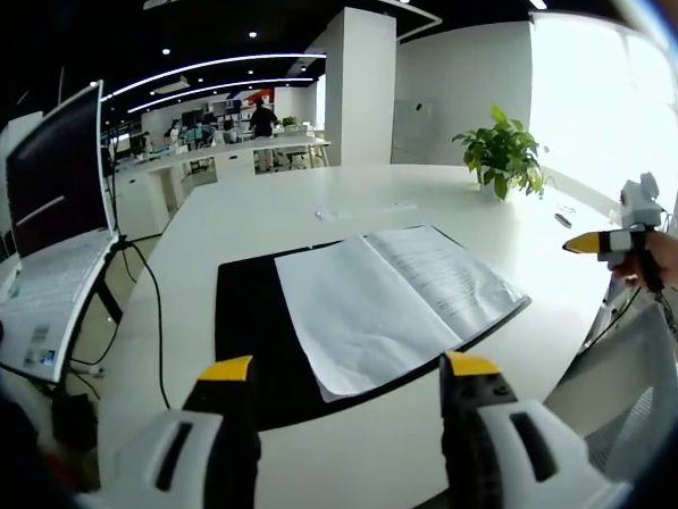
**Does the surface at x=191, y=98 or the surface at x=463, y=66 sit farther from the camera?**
The surface at x=191, y=98 is further.

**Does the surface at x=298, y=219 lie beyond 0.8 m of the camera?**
No

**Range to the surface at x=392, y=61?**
Somewhere near 2.29 m.

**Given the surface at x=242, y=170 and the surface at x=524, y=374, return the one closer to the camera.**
The surface at x=524, y=374 is the nearer one.

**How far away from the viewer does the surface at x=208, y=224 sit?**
The camera is 0.58 m from the surface at x=208, y=224.

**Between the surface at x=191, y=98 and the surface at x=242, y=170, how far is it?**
My estimate is 5.34 m.

